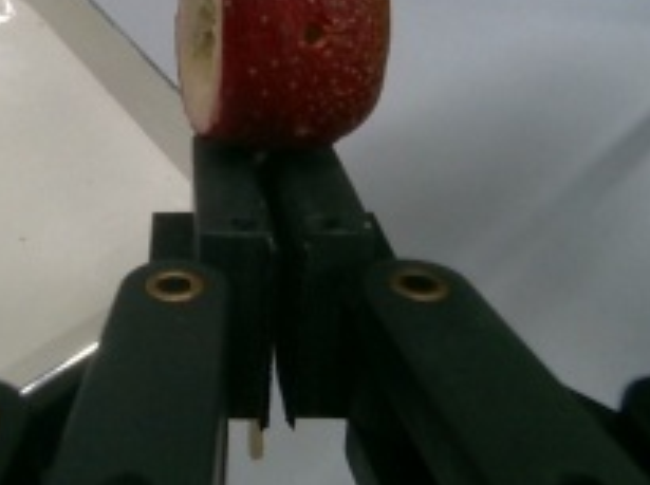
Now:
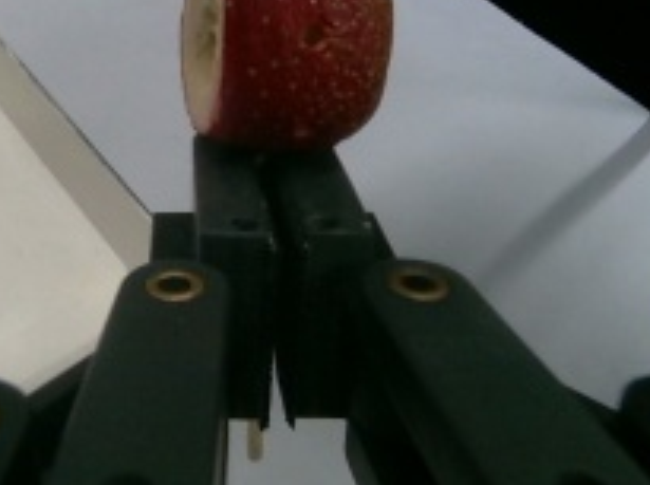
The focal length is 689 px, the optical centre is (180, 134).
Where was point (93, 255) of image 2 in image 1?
[165, 182]
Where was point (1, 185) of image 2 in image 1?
[66, 114]
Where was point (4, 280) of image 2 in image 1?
[76, 209]
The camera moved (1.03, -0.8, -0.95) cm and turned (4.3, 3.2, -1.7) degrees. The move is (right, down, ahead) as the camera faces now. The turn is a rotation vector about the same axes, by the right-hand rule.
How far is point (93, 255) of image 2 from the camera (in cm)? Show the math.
Match in image 1: (165, 182)
Lens distortion: small
Corrected for the turn = (165, 182) rotated by (-4.3, -3.2, 1.7) degrees = (124, 234)
Disparity in x = 124 - 93 = 31 px
Pixels from centre = 124 - 180 = -56 px
Depth = (focal length × move right - pixels from centre × move ahead) / disparity = (689 × 1.03 - (-56) × (-0.95)) / 31 = (709.67 - 53.2) / 31 = 656.47 / 31 = 21.2 cm
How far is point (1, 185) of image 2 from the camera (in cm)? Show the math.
Match in image 1: (66, 114)
Lens distortion: small
Corrected for the turn = (66, 114) rotated by (-4.3, -3.2, 1.7) degrees = (26, 162)
Disparity in x = 26 - 1 = 25 px
Pixels from centre = 26 - 180 = -154 px
Depth = (focal length × move right - pixels from centre × move ahead) / disparity = (689 × 1.03 - (-154) × (-0.95)) / 25 = (709.67 - 146.3) / 25 = 563.37 / 25 = 22.5 cm
